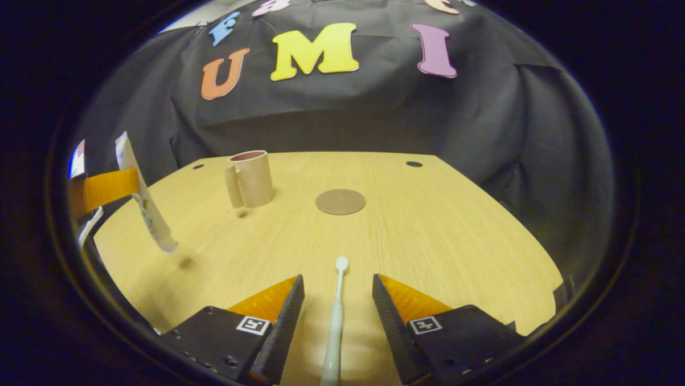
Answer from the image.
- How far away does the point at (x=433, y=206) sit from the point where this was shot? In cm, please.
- Approx. 31.4cm.
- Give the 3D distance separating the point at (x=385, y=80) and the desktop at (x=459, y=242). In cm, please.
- Approx. 60.6cm.
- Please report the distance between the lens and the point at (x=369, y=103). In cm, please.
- Approx. 57.2cm.
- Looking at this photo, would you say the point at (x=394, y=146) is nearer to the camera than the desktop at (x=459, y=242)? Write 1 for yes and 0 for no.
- 0
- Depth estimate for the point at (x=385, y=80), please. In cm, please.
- Approx. 51.5cm.
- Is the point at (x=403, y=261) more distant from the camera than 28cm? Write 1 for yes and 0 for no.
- 0
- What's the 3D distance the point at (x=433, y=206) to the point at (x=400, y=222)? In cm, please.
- Approx. 9.7cm.
